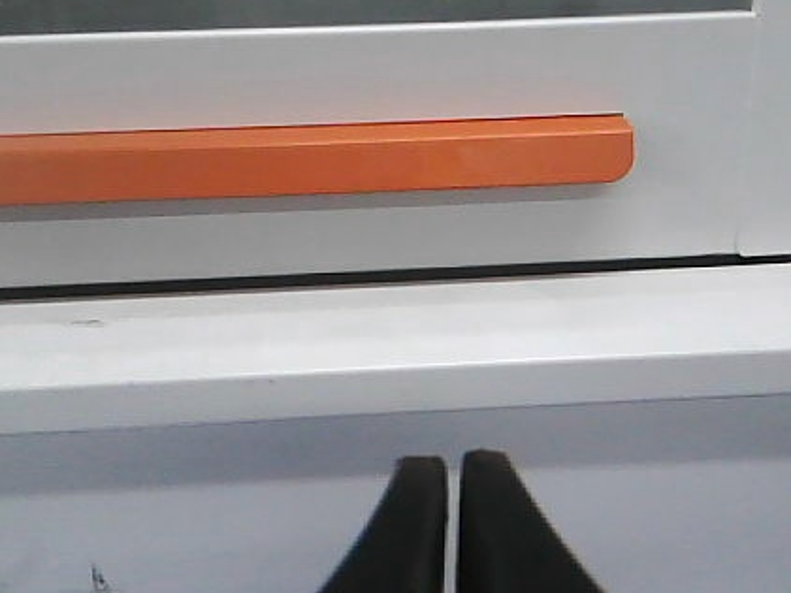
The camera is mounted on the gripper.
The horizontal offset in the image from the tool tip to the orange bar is 15.8 cm to the left.
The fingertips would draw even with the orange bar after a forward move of 24.8 cm.
